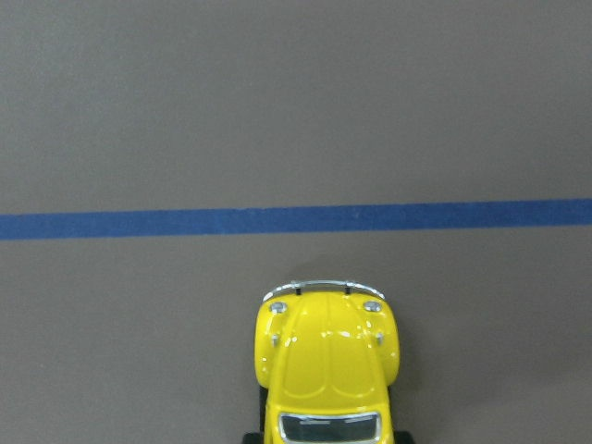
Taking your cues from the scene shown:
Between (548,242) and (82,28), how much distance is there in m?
0.20

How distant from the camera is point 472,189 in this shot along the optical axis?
0.17 meters

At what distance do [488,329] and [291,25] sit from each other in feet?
0.47

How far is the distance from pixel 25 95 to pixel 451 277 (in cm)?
18.4

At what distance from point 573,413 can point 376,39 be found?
0.529ft

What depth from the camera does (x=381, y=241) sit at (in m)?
0.17

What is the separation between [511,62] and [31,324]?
214 millimetres

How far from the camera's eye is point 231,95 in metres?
0.17

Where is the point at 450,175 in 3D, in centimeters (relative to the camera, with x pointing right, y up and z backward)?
(6.0, 1.9, -16.7)

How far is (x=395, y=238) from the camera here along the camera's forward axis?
0.541 feet

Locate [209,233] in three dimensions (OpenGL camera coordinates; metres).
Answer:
(-0.034, -0.004, -0.166)

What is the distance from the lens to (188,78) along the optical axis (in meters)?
0.17

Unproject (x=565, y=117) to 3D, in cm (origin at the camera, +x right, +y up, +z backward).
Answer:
(10.6, 4.2, -16.8)

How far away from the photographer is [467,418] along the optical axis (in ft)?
0.52

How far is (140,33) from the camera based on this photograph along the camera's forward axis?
0.17 m

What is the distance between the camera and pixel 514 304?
16.2 cm

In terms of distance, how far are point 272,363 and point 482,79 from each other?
5.32 inches

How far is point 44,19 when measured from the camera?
17.7 cm
